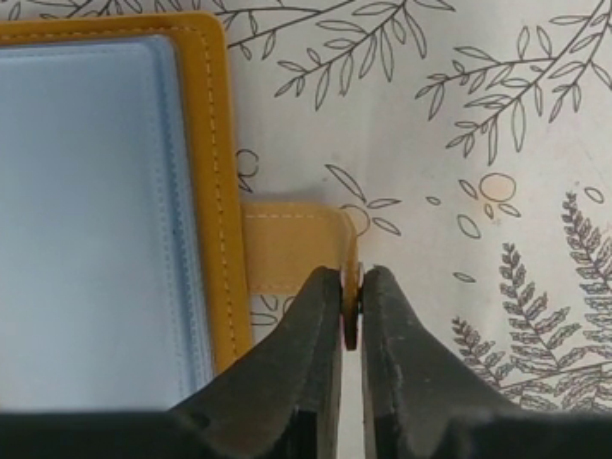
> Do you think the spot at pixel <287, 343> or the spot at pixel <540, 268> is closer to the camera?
spot at pixel <287, 343>
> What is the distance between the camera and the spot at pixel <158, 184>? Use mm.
156
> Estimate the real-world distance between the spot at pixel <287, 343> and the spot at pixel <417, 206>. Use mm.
73
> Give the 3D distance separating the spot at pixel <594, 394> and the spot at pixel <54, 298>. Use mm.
126
